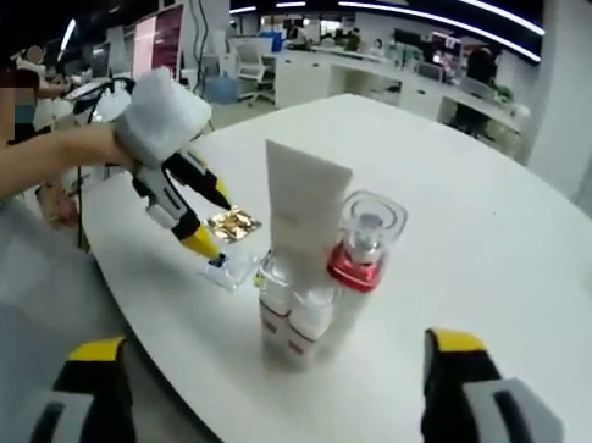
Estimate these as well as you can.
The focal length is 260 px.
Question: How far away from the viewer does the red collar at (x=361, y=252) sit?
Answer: roughly 15.0 cm

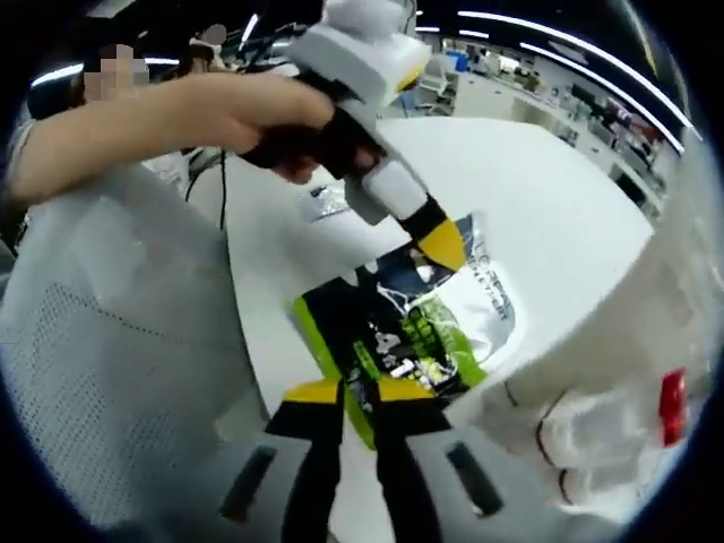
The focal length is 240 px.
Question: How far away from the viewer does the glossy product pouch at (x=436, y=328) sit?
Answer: roughly 16.3 cm

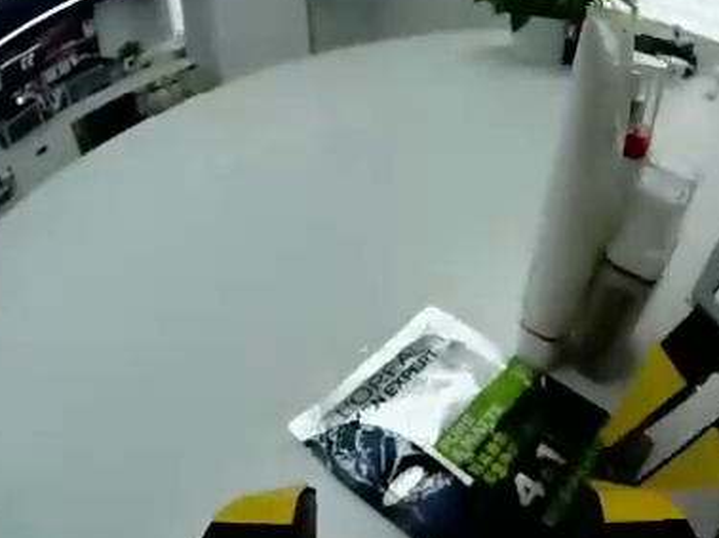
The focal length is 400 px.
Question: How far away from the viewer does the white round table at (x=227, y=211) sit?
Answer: roughly 39.6 cm

